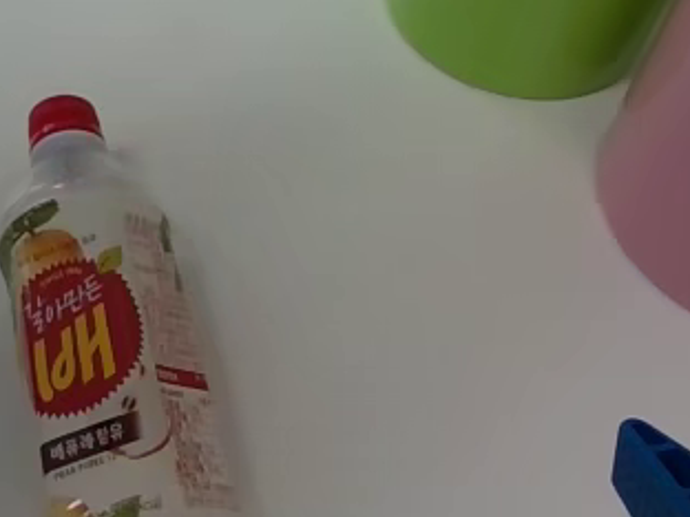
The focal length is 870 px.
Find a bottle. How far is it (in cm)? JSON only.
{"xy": [138, 491], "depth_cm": 26.4}
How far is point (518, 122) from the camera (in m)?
0.447
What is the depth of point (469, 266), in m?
0.396
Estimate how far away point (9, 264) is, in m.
0.327
